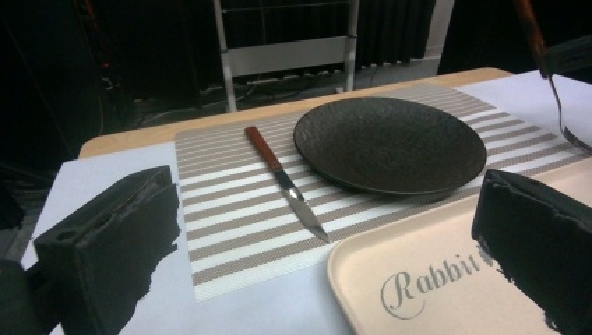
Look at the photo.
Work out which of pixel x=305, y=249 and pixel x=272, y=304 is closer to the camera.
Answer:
pixel x=272, y=304
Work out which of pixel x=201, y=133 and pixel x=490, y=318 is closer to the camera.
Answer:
pixel x=490, y=318
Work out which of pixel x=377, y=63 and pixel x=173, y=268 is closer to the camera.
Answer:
pixel x=173, y=268
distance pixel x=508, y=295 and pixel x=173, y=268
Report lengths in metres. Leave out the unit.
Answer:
0.243
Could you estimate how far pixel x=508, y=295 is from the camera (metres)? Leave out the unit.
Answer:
0.207
